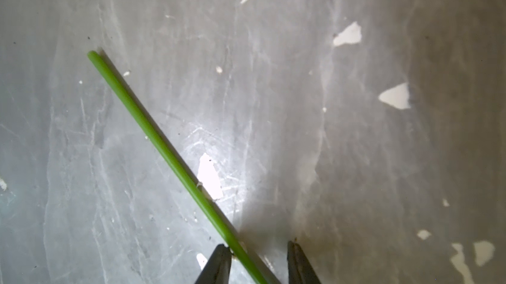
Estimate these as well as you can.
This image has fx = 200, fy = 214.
Q: Identify whether the green stem is left or right of the gripper in the image.
A: left
Q: Gripper vs the green stem in the camera picture: move up or move down to point straight at it?
A: up
Q: Along the approach direction, how far is the green stem past the fingertips, in centimetres? Digits only.
A: 1.4
